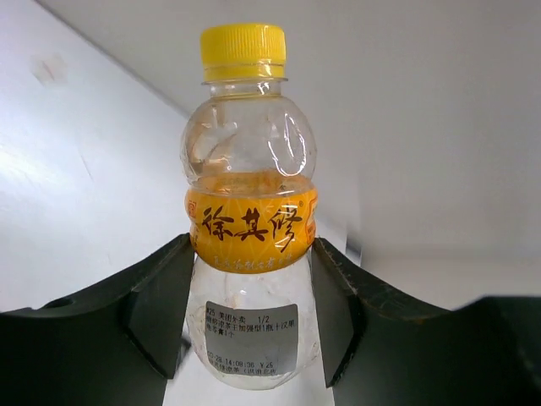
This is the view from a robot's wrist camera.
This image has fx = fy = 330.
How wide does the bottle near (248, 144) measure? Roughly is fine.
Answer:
About 5 cm.
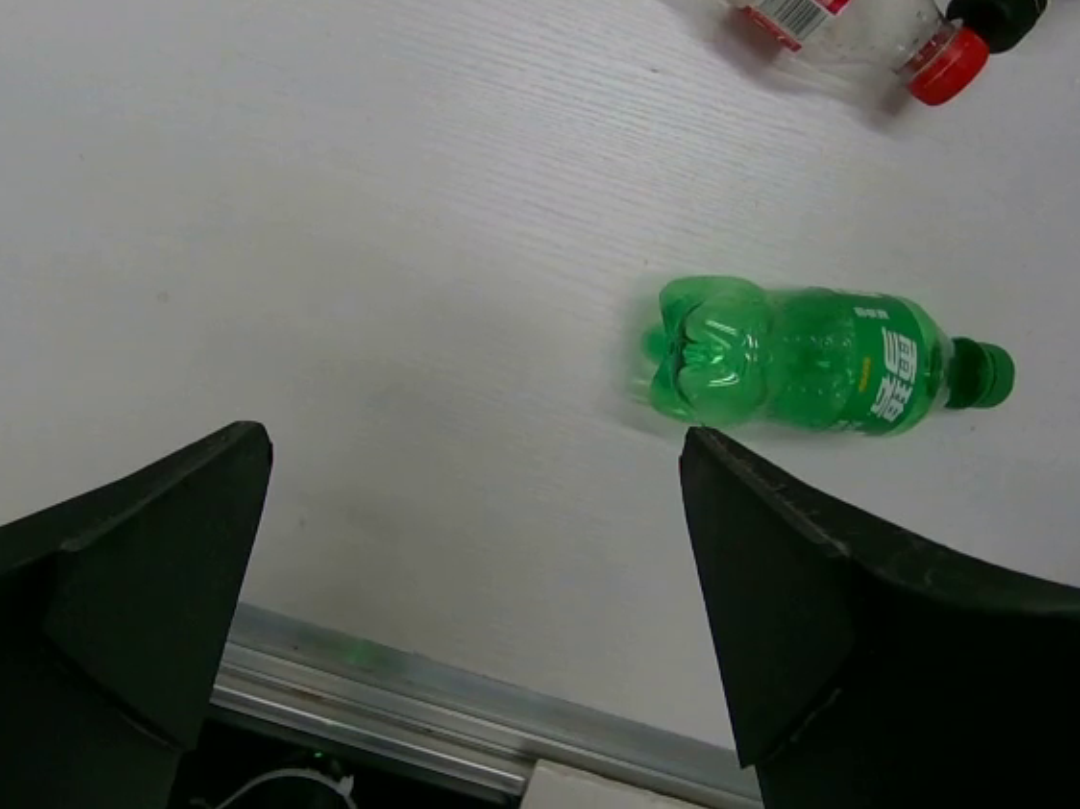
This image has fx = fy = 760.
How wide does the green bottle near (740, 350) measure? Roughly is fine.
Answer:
About 5 cm.
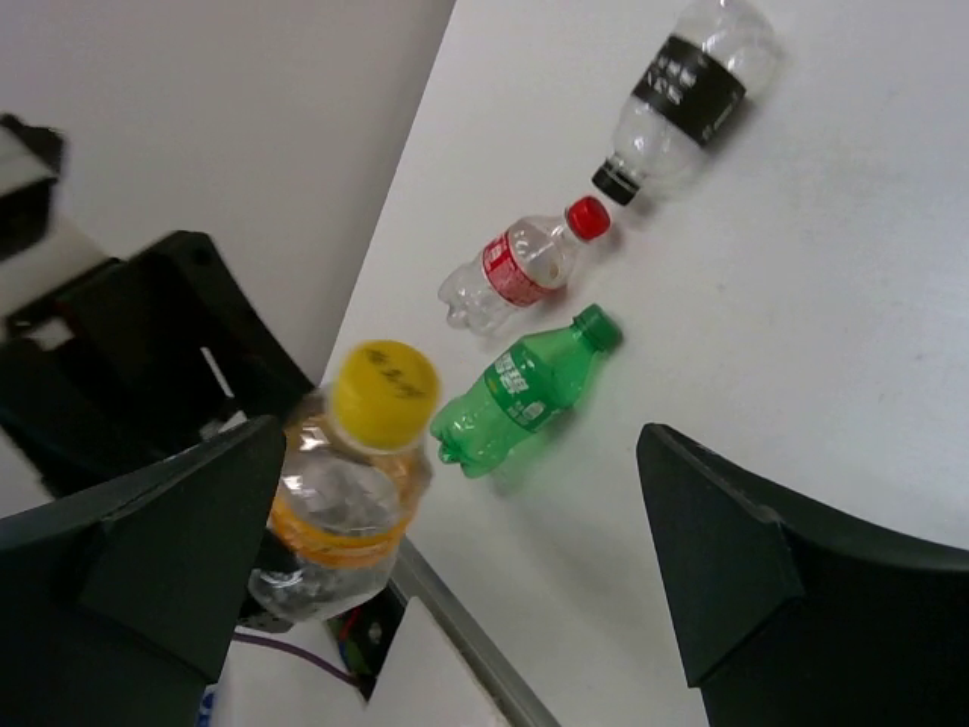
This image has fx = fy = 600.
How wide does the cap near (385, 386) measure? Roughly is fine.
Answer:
About 3 cm.
